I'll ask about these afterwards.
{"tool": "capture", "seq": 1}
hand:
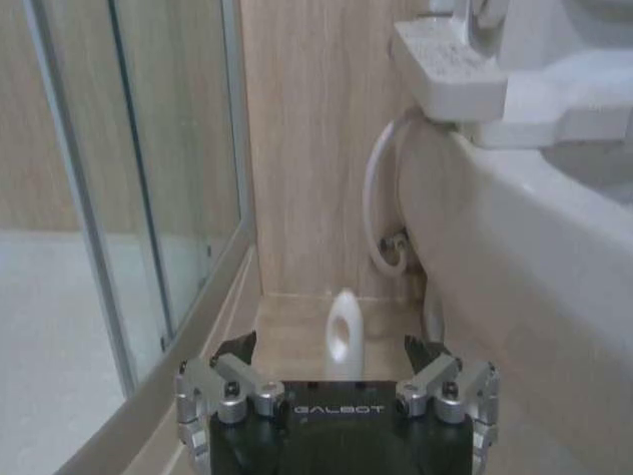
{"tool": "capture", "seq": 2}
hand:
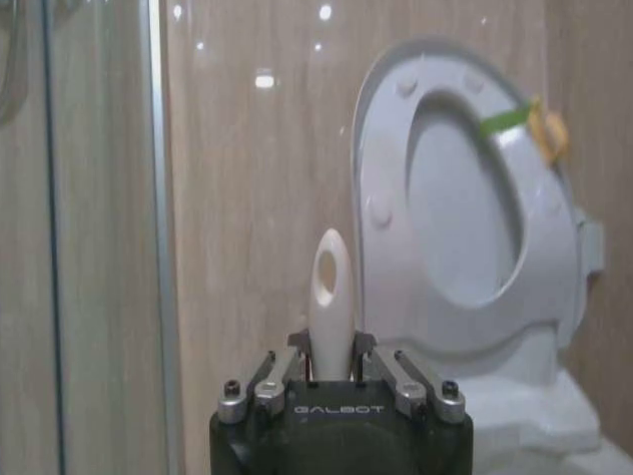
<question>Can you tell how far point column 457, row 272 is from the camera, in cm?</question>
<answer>59.0 centimetres</answer>
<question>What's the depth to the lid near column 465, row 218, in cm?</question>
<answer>61.2 centimetres</answer>
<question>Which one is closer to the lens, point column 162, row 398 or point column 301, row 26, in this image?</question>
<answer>Point column 162, row 398</answer>
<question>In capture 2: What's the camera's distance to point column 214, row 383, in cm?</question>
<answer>78.3 centimetres</answer>
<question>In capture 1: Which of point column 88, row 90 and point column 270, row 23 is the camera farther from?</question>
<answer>Point column 270, row 23</answer>
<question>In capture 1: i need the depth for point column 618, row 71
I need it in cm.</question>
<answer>33.8 centimetres</answer>
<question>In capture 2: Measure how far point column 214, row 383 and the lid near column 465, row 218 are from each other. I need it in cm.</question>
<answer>62.7 centimetres</answer>
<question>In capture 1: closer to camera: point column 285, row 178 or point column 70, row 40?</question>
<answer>Point column 70, row 40</answer>
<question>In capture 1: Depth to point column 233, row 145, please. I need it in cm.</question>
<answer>72.7 centimetres</answer>
